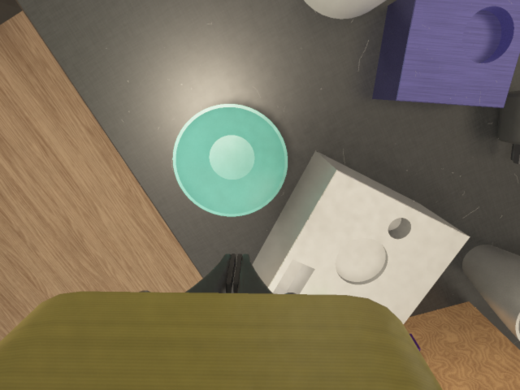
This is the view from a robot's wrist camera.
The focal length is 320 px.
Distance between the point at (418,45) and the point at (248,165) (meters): 0.160
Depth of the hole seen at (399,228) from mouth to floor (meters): 0.016
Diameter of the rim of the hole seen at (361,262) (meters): 0.041
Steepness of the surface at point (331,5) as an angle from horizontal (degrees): 90
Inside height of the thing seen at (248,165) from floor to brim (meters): 0.023
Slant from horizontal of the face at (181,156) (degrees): 48
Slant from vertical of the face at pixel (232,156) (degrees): 90
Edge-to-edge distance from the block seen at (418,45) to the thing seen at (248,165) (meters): 0.086
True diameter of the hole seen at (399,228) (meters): 0.017
